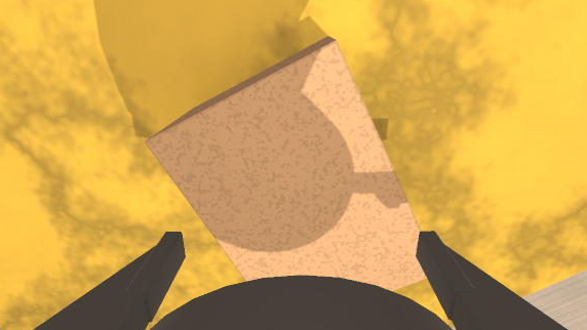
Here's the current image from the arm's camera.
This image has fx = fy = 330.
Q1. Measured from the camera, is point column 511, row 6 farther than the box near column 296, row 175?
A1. yes

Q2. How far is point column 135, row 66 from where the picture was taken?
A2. 7.1 in

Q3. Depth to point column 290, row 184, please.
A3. 5.4 in

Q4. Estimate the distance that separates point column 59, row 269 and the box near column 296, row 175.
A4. 8.2 in

